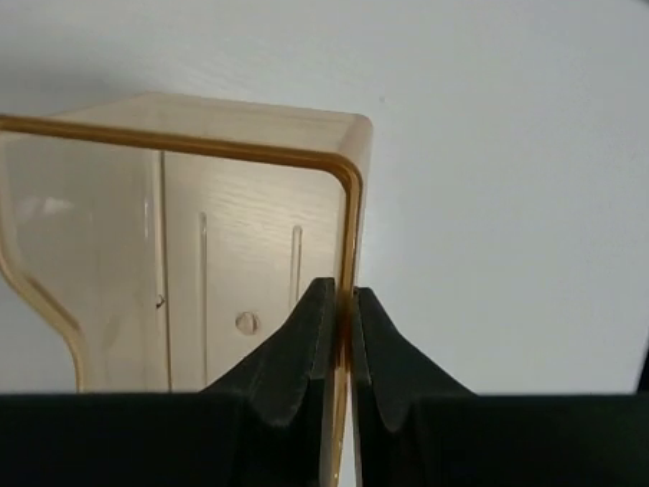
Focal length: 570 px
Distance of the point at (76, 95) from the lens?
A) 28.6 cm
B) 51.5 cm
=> A)
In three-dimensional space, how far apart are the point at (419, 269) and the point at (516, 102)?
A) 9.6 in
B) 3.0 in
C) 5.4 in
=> C)
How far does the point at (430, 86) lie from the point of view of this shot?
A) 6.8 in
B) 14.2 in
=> B)
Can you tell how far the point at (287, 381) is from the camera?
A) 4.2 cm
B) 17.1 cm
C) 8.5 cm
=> C)
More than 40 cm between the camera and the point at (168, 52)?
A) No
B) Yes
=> A)
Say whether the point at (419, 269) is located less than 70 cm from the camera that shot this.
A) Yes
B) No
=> A)
